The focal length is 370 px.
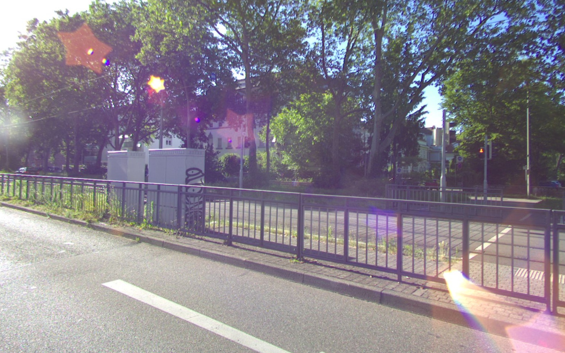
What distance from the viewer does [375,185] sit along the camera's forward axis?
22156 millimetres

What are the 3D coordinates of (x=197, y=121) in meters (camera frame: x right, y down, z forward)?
(-9.51, -5.99, 40.68)

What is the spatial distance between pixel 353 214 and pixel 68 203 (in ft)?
29.5

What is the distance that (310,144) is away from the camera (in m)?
42.9

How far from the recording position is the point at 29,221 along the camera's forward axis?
910cm

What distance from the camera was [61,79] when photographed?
33.1 meters

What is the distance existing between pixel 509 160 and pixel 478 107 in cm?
615

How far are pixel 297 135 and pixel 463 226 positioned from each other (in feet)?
117

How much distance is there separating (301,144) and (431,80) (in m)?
21.6

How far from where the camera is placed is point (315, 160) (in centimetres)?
4418

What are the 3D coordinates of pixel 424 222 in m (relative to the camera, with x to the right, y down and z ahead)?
(3.97, 1.24, 10.61)

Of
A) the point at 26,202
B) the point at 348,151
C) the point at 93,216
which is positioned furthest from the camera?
the point at 348,151

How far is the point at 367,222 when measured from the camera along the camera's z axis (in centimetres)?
1025

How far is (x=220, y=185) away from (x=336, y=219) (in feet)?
18.2

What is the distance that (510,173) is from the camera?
140ft

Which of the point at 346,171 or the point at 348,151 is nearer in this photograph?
the point at 348,151

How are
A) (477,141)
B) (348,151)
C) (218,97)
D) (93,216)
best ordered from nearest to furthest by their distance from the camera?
(93,216), (218,97), (477,141), (348,151)

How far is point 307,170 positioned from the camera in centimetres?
4625

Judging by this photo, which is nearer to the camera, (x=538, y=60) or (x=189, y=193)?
(x=189, y=193)

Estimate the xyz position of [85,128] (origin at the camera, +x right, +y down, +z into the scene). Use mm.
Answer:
(-26583, -6275, 48043)

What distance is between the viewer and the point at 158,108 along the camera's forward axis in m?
42.6

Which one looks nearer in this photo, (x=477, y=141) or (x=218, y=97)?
(x=218, y=97)

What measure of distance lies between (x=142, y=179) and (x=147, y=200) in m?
1.15
